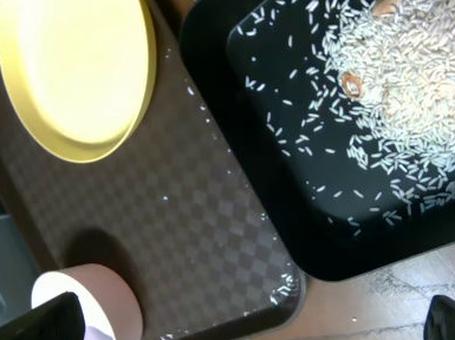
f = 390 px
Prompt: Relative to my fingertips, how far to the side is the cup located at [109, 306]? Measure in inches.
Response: Roughly 4.9in to the left for the cup located at [109, 306].

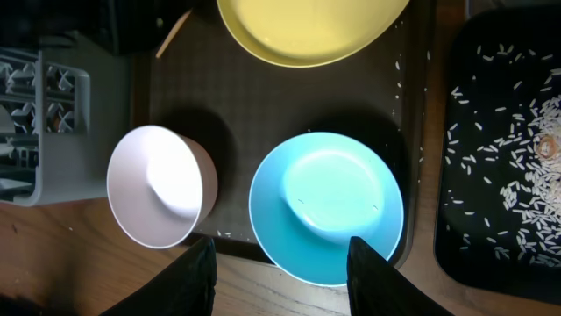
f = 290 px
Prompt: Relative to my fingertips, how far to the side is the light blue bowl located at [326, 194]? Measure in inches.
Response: Roughly 1.7in to the right for the light blue bowl located at [326, 194].

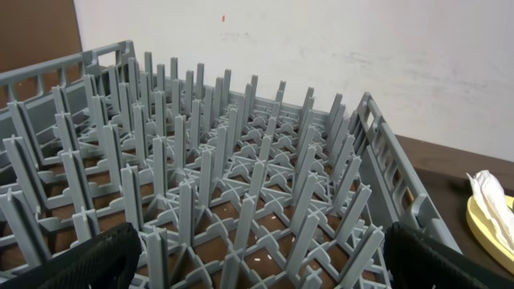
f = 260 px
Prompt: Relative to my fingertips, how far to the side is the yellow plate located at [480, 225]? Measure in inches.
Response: Roughly 11.6in to the right for the yellow plate located at [480, 225].

